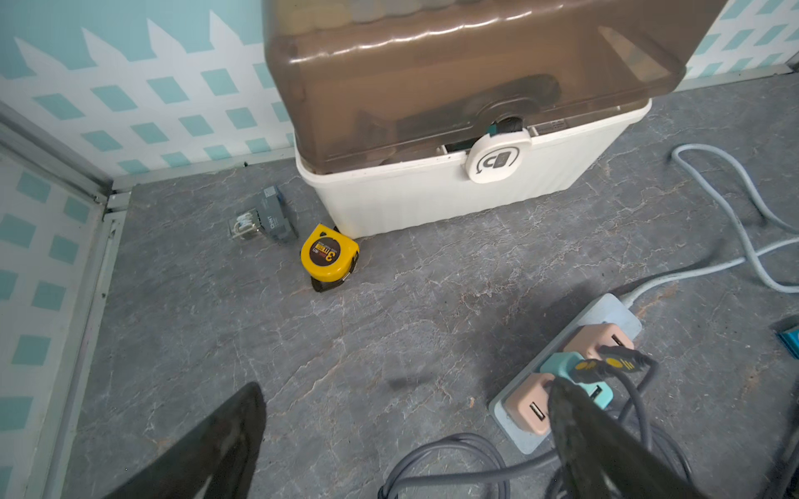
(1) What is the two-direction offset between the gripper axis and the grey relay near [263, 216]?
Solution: 171 mm to the left / 40 mm down.
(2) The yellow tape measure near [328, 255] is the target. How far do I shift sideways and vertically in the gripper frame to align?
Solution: 84 mm to the left / 67 mm down.
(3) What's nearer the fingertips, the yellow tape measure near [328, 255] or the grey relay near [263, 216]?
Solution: The yellow tape measure.
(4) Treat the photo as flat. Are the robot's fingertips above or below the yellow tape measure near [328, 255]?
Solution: Below.
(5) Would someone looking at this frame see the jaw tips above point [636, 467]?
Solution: Yes.
